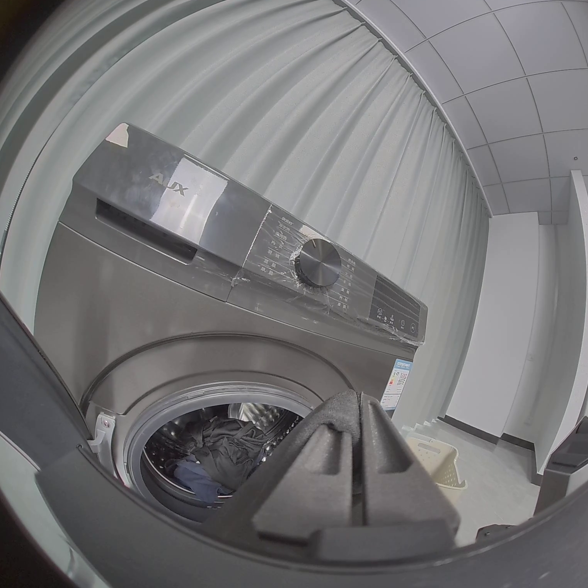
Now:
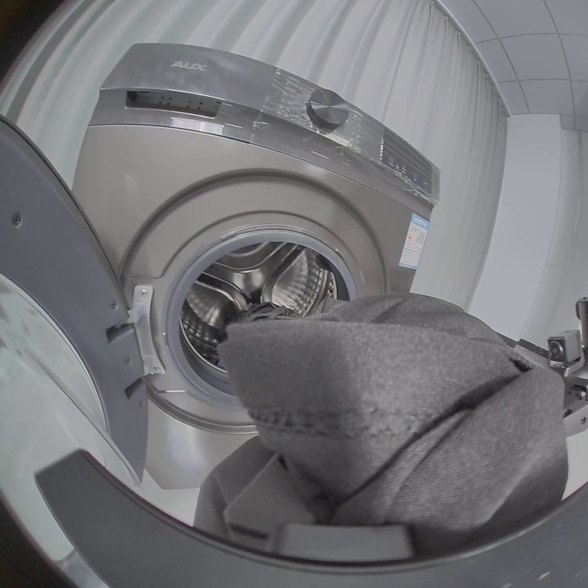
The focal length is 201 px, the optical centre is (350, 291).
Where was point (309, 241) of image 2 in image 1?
[281, 402]
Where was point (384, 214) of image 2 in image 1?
[365, 367]
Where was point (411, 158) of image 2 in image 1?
[399, 304]
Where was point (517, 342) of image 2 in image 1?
[499, 437]
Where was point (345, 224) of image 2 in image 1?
[323, 380]
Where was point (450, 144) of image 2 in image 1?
[436, 250]
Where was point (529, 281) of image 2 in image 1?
[510, 377]
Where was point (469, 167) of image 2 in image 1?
[453, 271]
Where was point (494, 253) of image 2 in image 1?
[475, 350]
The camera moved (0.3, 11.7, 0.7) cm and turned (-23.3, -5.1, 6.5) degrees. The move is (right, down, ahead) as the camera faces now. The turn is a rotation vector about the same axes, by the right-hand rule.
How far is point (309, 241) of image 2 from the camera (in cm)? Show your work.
Same point in image 1: (281, 402)
Lens distortion: too large to triangulate
Estimated depth ≈ 27.6 cm
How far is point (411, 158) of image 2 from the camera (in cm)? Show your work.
Same point in image 1: (399, 304)
Lens distortion: too large to triangulate
Estimated depth ≈ 32.2 cm
